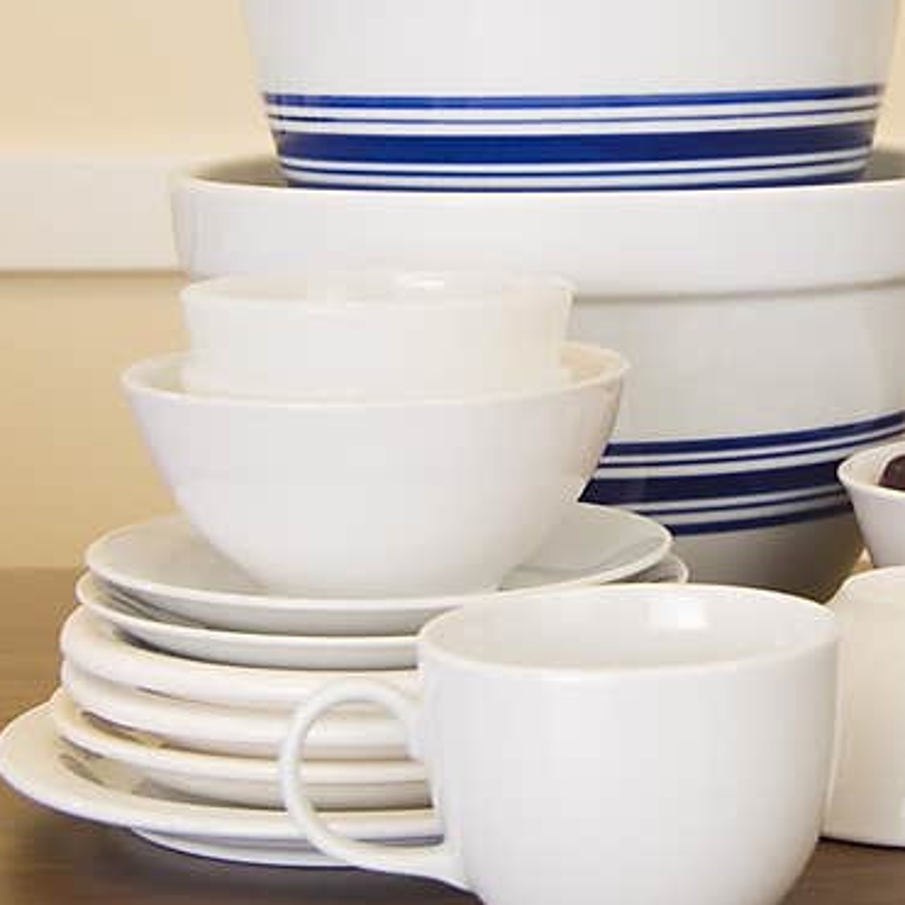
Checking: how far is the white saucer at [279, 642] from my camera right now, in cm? Somewhere near 98 cm.
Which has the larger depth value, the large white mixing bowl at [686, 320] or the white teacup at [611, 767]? Looks like the large white mixing bowl.
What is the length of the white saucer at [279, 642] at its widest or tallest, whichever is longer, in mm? 136 mm or so.
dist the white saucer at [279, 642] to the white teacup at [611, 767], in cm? Close to 13 cm.
